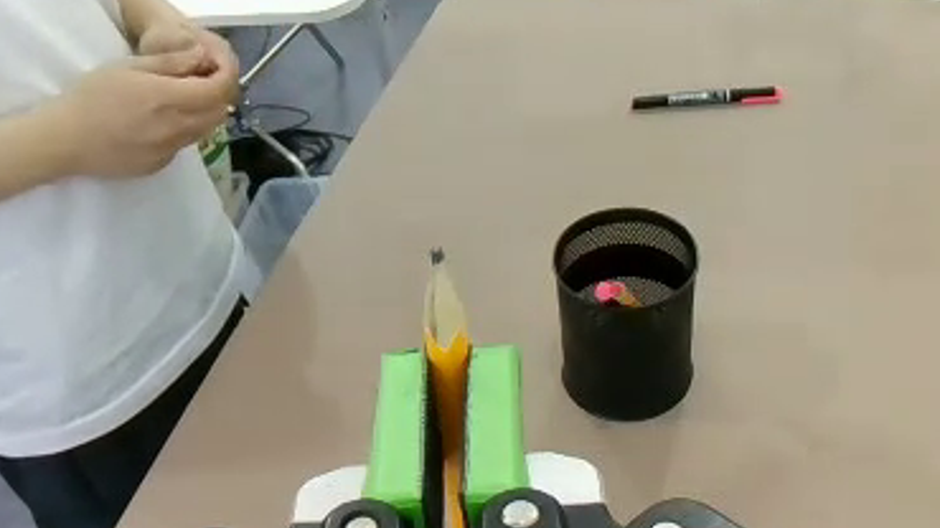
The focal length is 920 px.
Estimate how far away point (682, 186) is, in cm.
70.4
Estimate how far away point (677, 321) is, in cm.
49.4
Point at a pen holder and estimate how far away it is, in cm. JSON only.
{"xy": [626, 354], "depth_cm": 50.0}
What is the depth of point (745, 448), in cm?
50.7
